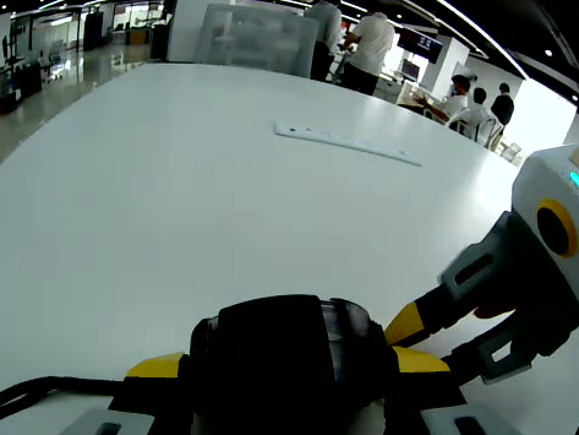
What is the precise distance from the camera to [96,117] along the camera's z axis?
1.035 ft

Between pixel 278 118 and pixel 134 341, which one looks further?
pixel 278 118

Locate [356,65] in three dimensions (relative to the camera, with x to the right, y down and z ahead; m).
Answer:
(0.713, -1.656, 2.413)

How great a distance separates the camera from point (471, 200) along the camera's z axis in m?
0.40

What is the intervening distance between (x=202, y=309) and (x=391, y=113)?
78.3 centimetres

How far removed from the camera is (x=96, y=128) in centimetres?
29.1

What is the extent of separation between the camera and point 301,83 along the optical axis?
0.70 metres

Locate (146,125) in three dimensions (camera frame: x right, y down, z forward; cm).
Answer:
(-20.7, -13.3, 31.8)

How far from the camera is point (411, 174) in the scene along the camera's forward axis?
1.290 feet

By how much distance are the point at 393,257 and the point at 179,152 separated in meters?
0.26

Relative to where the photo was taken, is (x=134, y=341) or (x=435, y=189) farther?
(x=435, y=189)

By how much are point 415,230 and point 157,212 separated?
26.8 centimetres

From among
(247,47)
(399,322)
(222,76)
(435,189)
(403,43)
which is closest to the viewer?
(399,322)

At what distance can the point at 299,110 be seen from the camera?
0.48 meters

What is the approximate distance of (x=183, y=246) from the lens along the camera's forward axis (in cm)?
18.6

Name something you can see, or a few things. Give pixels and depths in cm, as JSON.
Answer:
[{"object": "tape measure", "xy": [289, 371], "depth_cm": 6.5}]

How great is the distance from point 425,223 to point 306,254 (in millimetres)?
176

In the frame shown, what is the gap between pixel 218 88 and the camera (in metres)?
0.50
